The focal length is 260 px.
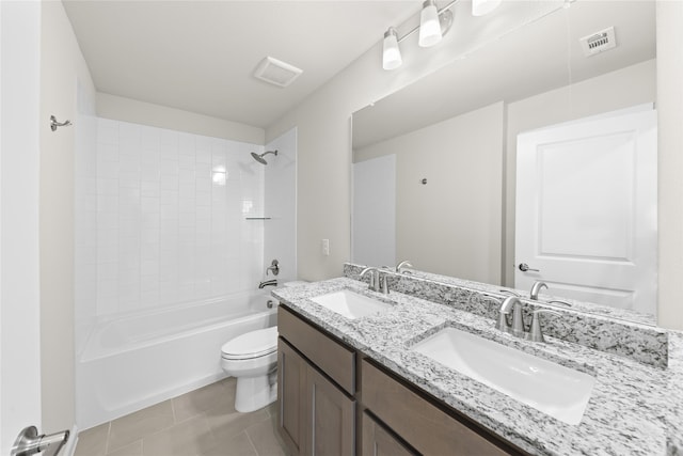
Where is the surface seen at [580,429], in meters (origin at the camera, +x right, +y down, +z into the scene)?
(0.43, 0.37, 0.48)

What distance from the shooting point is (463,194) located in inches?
47.4

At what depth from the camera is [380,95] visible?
1625 mm

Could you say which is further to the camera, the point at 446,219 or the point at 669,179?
the point at 446,219

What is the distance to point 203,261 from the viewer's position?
2781 mm

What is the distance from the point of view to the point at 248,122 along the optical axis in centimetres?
293

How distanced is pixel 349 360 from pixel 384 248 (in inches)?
31.6

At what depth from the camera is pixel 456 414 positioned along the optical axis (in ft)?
1.99

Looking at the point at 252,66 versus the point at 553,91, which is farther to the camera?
the point at 252,66

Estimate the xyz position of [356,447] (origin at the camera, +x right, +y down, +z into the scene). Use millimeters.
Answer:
(52, 745, 885)

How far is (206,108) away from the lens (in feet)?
8.46

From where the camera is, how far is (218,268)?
2871mm

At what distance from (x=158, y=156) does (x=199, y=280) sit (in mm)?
1294

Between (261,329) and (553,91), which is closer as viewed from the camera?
(553,91)

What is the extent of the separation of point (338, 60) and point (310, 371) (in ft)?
6.21

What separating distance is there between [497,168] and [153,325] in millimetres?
2958

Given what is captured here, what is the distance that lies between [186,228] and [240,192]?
68 centimetres

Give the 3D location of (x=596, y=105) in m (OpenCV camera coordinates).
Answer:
(0.82, -0.40, 0.84)

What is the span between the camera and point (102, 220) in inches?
89.5

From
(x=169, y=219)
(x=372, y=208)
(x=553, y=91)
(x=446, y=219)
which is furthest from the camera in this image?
(x=169, y=219)

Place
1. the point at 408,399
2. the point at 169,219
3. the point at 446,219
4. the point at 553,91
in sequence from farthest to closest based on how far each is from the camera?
the point at 169,219, the point at 446,219, the point at 553,91, the point at 408,399

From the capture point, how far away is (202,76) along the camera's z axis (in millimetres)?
2002

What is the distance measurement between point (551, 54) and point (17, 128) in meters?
1.44
